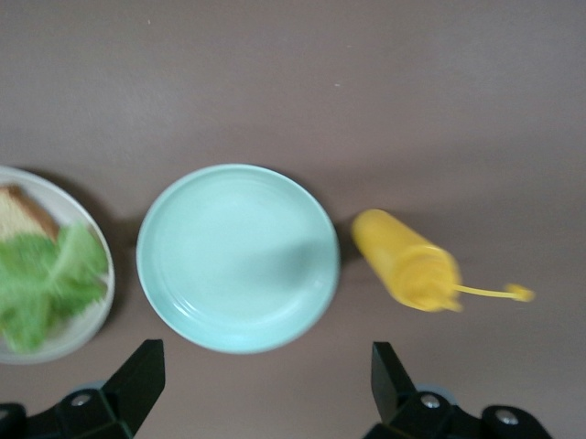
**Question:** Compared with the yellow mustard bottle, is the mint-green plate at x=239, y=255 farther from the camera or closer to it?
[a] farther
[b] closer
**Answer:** a

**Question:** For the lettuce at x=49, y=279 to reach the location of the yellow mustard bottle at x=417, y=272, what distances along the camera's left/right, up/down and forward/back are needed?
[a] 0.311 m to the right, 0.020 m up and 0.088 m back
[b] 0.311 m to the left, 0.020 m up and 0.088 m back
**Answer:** a

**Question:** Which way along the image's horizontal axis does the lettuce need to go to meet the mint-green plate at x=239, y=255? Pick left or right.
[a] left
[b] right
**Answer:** b

